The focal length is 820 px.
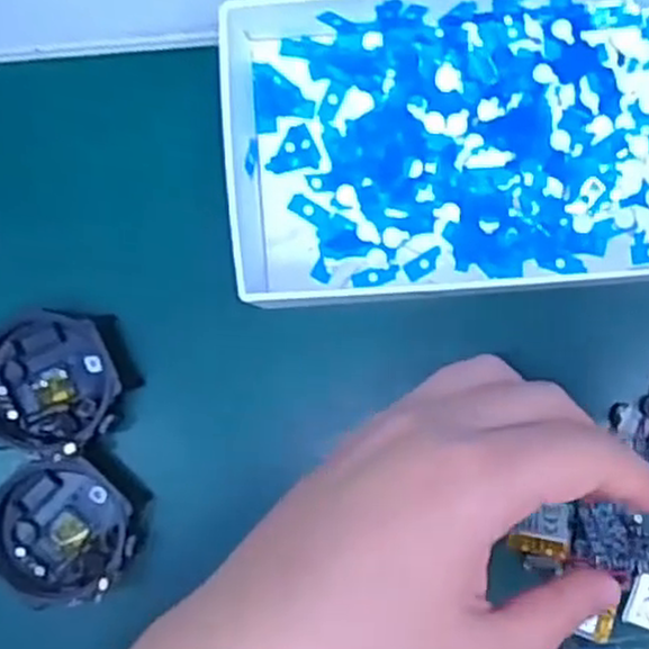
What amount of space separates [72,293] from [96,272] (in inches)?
0.91

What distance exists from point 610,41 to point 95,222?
0.470 m

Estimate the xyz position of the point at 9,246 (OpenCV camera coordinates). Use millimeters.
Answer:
(-209, -51, 637)

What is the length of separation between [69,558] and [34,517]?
19 millimetres

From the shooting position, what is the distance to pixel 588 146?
0.907 ft

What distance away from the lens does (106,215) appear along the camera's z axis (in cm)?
67.2

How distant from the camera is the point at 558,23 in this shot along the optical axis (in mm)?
283

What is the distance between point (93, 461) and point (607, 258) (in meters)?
0.191

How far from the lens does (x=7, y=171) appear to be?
634mm

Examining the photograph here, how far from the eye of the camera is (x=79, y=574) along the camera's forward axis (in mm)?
305

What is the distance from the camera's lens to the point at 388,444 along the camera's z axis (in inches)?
8.14

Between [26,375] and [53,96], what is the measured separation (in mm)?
374

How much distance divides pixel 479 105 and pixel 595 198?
5.2 centimetres

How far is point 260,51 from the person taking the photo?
0.307 meters

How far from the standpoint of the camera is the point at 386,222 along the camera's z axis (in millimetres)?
294

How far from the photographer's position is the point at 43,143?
0.640m

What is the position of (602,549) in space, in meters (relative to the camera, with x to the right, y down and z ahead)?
(0.088, 0.071, 0.244)

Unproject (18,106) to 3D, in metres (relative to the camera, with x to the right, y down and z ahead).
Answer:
(-0.198, -0.145, 0.630)
